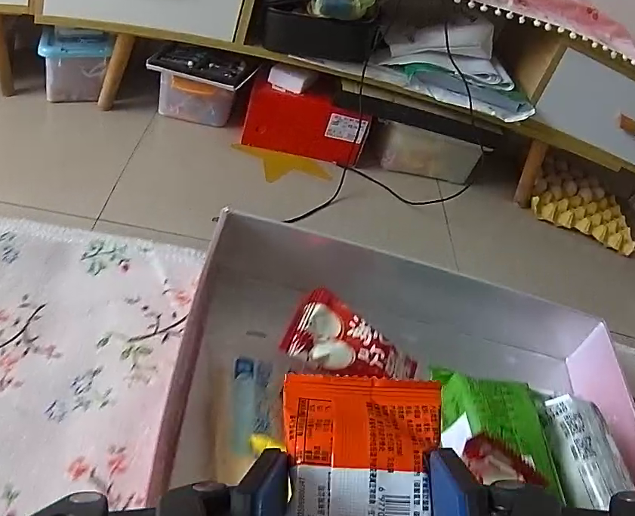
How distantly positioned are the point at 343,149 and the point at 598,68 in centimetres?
50.0

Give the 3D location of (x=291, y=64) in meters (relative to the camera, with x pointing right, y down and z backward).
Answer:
(-0.050, -0.352, -0.979)

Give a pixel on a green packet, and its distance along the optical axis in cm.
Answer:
(495,415), 24.5 cm

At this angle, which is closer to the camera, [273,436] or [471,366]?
[273,436]

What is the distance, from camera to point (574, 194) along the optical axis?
120.4 centimetres

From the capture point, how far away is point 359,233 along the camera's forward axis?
0.935 m

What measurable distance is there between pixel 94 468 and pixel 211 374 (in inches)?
2.74

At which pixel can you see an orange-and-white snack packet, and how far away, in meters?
(363,475), 0.128 meters

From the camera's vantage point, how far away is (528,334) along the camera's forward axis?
0.340 meters

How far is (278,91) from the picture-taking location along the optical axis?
3.185ft

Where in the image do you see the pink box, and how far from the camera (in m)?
(614, 378), 0.302 m

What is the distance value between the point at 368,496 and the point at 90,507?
0.067 m

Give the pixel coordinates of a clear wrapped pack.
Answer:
(586, 445)

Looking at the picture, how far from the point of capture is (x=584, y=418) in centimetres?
25.3

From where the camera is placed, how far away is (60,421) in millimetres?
228

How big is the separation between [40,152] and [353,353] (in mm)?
838

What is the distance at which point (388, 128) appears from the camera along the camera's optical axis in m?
1.055

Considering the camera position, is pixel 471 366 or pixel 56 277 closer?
pixel 56 277

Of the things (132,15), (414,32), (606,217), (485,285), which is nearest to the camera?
(485,285)

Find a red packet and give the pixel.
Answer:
(344, 339)

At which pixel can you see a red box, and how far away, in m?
[303, 112], 0.991 m

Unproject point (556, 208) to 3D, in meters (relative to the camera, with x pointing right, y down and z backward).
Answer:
(0.512, -0.117, -1.140)

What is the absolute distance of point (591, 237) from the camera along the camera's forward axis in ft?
3.805
